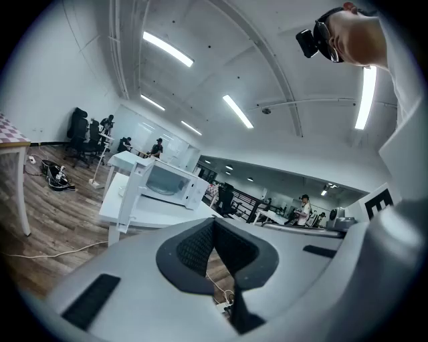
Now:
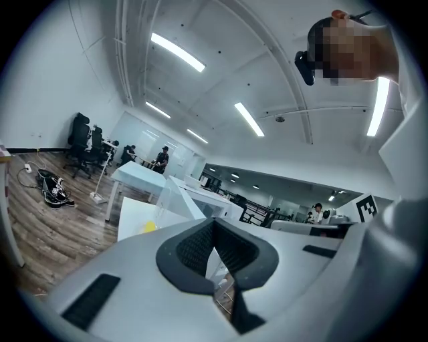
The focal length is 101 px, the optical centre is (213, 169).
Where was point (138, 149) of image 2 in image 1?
[133, 141]
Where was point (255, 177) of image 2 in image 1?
[249, 169]
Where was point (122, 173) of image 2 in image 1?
[117, 159]
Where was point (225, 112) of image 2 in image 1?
[217, 104]
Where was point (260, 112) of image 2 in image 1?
[250, 104]
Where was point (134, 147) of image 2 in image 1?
[129, 139]
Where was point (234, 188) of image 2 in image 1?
[229, 180]
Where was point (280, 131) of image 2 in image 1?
[269, 123]
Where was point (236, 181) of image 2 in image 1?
[231, 173]
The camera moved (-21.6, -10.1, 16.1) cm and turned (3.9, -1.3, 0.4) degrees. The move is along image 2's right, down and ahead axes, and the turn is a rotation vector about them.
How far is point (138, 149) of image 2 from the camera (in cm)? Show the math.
In image 1: (133, 141)
Lens distortion: too large to triangulate
Depth by eye ≈ 431.6 cm
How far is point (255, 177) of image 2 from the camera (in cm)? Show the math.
In image 1: (249, 169)
Lens distortion: small
Without the rotation = (249, 169) rotated by (-3.9, 1.3, -0.4) degrees = (252, 176)
Shift in x = 252 − 255 = -3 px, too small to triangulate
Depth by eye ≈ 525.9 cm
